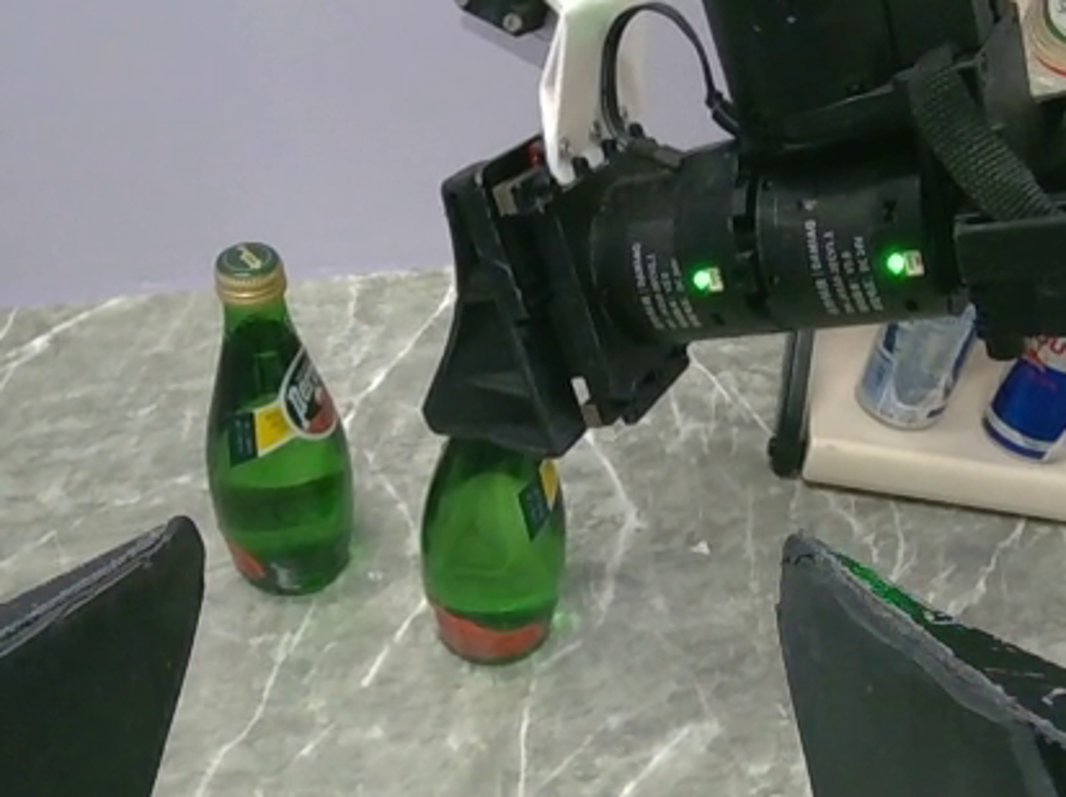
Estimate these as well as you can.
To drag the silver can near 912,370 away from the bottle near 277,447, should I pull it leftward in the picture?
No.
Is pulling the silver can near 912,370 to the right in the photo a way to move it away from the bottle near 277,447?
Yes.
